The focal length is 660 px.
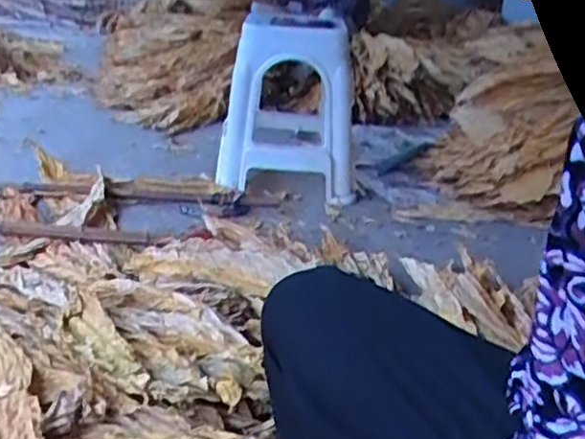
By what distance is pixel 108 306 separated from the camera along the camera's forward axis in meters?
1.012

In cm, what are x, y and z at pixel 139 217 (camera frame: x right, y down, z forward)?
(-39.1, -0.6, 169.0)

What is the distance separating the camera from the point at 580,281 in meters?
0.317

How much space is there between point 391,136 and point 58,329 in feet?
6.005

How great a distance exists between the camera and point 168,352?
0.866 m

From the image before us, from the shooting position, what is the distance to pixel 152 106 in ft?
8.518

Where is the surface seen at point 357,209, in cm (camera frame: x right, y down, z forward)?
(18.3, -2.8, 186.1)

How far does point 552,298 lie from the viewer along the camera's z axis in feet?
1.143

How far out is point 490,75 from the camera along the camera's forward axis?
7.161 feet

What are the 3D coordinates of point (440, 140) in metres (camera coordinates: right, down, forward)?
(0.499, -0.265, 2.232)

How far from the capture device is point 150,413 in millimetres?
759

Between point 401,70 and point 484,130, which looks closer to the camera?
point 484,130

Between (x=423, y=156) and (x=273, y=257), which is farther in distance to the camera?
(x=423, y=156)

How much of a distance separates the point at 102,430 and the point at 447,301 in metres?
0.743

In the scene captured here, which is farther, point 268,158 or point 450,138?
point 450,138

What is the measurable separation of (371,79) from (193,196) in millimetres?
1196

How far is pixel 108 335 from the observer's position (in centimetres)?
87.0

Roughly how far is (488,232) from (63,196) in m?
1.140

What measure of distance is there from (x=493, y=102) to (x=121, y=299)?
4.845 ft

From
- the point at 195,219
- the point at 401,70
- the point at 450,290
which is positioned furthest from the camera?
the point at 401,70

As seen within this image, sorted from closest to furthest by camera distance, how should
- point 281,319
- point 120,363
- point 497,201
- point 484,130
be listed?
point 281,319 → point 120,363 → point 497,201 → point 484,130

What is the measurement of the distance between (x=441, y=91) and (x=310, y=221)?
4.223ft

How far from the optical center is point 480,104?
84.00 inches
